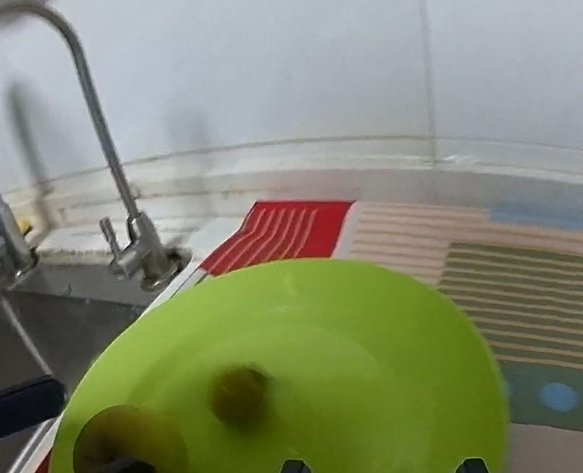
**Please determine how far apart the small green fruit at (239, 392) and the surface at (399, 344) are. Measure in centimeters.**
About 8.1 centimeters, straight-line.

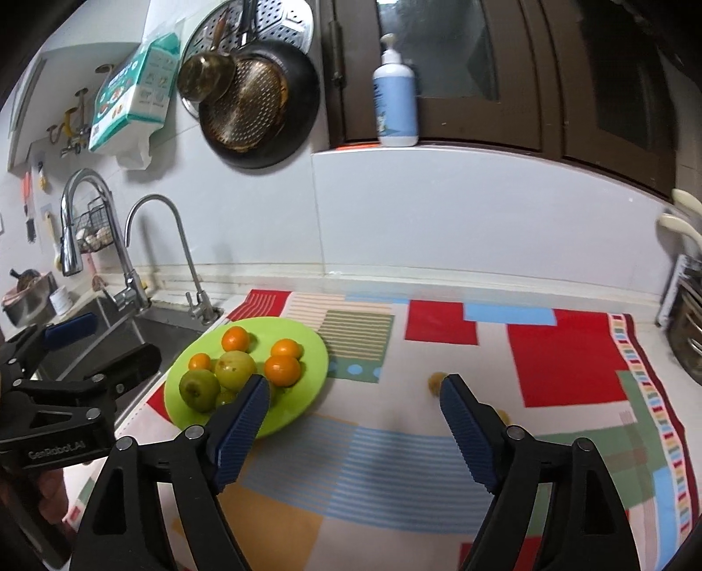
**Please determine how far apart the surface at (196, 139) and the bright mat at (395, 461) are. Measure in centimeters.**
About 59.4 centimeters, straight-line.

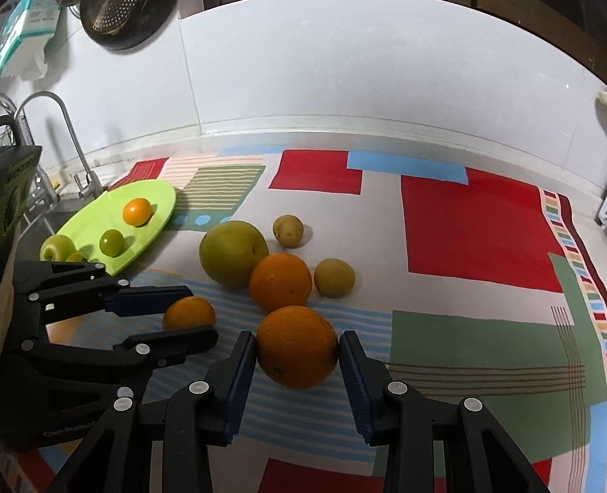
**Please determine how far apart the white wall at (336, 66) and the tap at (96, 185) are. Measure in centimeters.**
About 45.7 centimeters, straight-line.

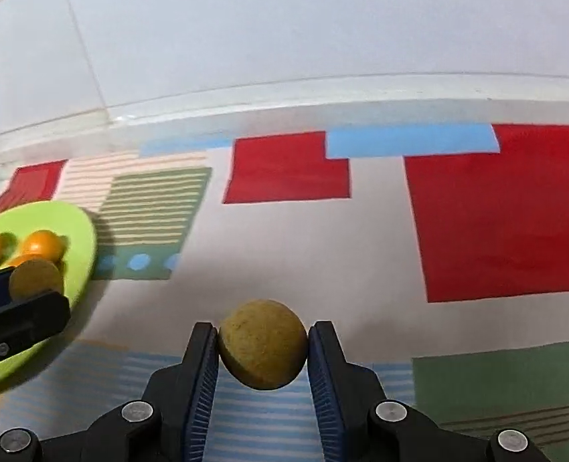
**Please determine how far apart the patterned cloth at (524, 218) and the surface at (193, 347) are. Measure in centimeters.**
About 26.6 centimeters, straight-line.

